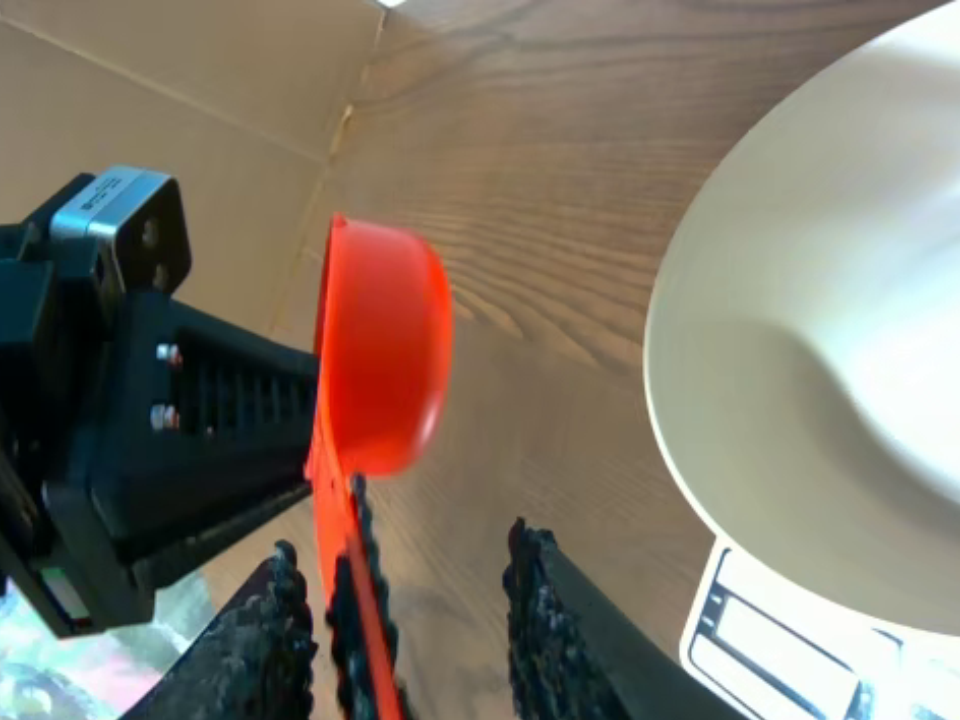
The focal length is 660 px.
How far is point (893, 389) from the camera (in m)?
0.23
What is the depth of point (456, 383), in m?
0.51
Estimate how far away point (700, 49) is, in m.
0.39
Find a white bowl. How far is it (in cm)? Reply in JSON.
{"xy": [845, 338], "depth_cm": 23.8}
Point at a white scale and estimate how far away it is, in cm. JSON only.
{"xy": [818, 672], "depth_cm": 23.5}
